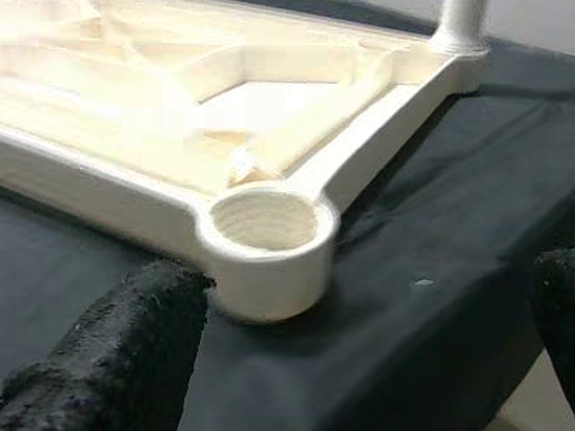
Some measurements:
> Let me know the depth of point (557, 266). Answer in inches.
Approximately 3.5 inches
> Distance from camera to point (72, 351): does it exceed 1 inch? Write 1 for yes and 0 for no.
1
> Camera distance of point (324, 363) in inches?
Approximately 7.9 inches
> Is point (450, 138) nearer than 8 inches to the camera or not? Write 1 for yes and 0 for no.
0
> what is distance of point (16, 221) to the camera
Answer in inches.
Approximately 10.6 inches
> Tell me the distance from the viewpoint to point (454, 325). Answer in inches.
Approximately 8.9 inches
